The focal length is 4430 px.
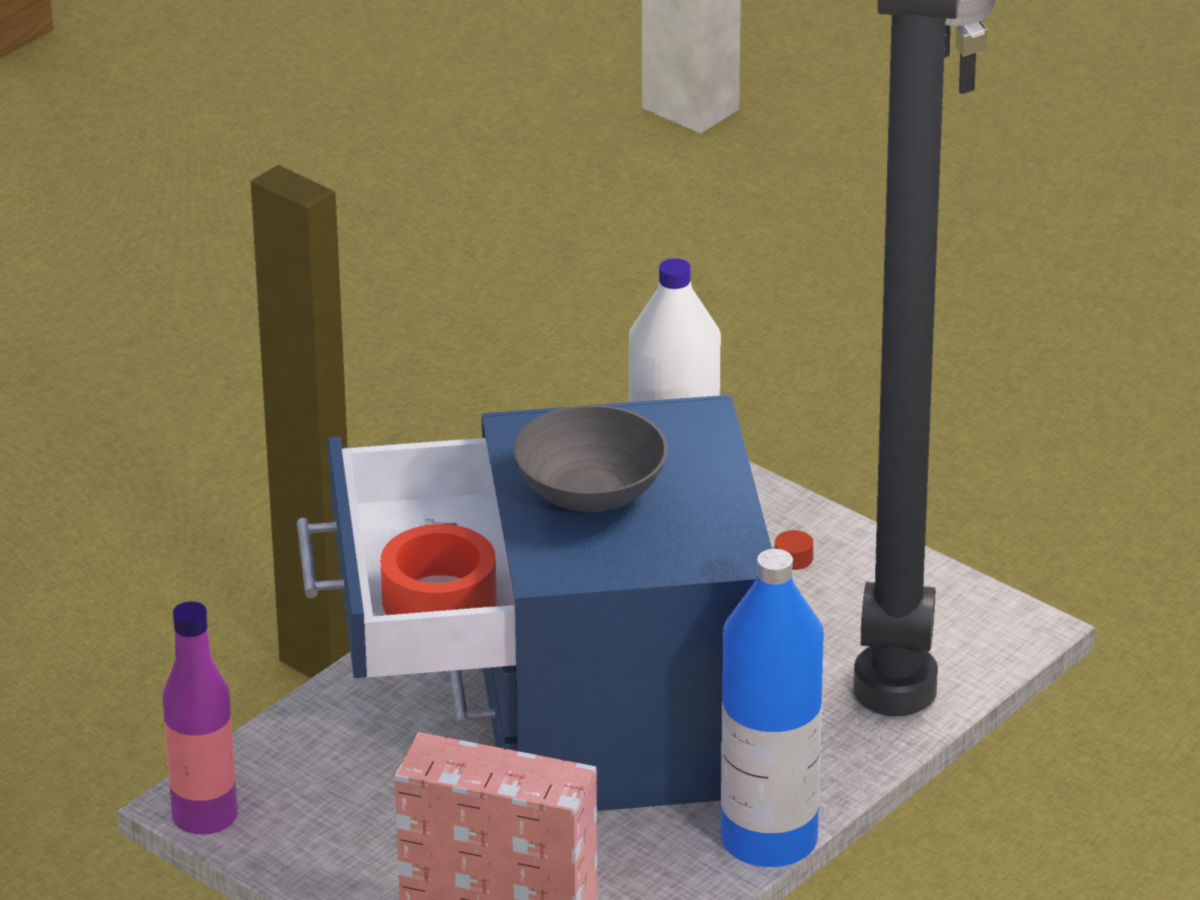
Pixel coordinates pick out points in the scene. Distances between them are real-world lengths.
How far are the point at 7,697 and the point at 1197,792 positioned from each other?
1.484 meters

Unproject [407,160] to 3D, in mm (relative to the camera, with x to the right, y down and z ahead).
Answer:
(-287, -432, 6612)

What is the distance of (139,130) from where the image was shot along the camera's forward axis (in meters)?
6.687

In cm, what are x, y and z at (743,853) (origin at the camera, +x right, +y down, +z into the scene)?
(12.9, 36.1, 397.2)

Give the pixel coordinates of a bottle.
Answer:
(198, 730)

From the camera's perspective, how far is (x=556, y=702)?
395.8cm

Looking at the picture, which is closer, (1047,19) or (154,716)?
(154,716)

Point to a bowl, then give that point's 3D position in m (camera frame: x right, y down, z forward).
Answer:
(590, 456), at (-0.009, 0.006, 4.046)

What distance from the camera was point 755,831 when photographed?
3950mm

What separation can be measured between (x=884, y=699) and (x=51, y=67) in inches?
119.77

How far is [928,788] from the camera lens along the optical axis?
5.408 metres

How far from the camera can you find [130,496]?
5916 millimetres

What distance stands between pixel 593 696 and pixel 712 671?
0.109 meters

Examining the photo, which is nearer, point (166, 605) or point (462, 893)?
point (462, 893)

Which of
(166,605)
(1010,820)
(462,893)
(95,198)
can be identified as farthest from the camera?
(95,198)

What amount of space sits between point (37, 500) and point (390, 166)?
0.951 meters

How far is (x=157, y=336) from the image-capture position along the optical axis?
622.9 centimetres

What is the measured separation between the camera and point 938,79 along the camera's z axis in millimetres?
3716

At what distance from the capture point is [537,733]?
397.6cm
